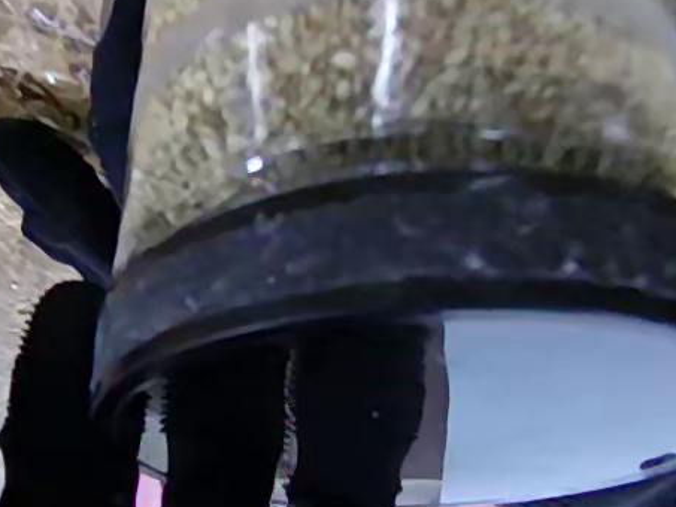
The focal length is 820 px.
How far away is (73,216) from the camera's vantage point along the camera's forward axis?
19.0cm

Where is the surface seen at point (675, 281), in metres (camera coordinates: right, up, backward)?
(0.030, -0.003, -0.078)

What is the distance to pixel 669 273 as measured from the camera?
3.07 inches

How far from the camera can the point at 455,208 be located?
77 mm

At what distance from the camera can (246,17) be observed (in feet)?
0.314

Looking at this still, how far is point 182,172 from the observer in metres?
0.088

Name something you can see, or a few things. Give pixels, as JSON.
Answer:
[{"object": "black-rimmed lid", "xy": [587, 406]}]

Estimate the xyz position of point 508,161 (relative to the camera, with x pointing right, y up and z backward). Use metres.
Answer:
(0.016, 0.008, -0.081)

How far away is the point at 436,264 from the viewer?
74mm

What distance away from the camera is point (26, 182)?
0.619 feet

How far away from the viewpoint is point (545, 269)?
0.075 m

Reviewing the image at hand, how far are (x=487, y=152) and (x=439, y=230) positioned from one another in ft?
0.034
